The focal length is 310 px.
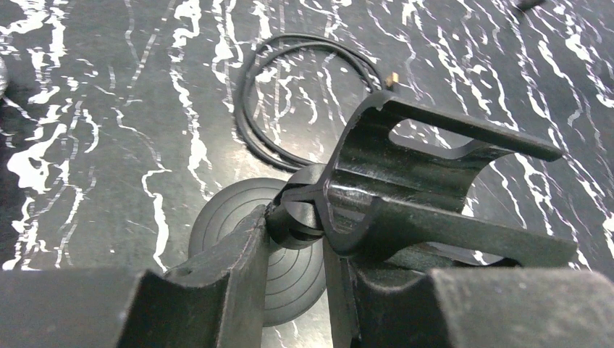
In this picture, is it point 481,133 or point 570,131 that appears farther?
point 570,131

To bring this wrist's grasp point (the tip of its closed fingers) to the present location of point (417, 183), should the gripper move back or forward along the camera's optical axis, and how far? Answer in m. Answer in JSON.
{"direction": "back", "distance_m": 0.049}

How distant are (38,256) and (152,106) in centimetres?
14.1

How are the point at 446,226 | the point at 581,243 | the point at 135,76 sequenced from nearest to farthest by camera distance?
1. the point at 446,226
2. the point at 135,76
3. the point at 581,243

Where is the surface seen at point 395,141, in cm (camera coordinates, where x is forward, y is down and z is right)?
(9.5, -1.1, 2.9)

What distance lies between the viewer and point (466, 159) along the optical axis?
0.327ft

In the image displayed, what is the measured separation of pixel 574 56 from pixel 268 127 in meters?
0.41

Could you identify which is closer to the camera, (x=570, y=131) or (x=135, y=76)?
(x=135, y=76)

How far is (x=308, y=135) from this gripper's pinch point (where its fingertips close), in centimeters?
15.1

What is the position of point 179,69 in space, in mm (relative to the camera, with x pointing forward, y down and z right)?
(290, -100, -114)

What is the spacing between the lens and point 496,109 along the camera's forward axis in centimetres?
34.0

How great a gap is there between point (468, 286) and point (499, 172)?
335mm

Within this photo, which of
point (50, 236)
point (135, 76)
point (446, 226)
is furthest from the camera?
point (135, 76)

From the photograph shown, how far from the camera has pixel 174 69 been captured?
289 millimetres

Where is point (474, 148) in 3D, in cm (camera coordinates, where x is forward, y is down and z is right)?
(9.7, -0.9, 5.4)

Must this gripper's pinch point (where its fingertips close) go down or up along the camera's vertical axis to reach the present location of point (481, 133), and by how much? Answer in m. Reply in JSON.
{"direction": "up", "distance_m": 0.029}

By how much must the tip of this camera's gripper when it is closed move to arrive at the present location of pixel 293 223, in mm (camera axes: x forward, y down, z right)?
(-36, -1, 0)

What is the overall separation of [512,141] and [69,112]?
310 mm

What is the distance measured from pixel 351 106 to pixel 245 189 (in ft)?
0.45

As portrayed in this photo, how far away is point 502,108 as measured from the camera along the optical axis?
0.34 metres

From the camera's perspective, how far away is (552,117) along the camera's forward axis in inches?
13.78

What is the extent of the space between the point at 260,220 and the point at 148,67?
236mm

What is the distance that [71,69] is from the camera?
0.27 m

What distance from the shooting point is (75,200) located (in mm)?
238

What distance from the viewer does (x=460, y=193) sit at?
104mm

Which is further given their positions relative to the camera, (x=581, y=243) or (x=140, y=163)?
(x=581, y=243)

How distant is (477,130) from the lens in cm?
7.9
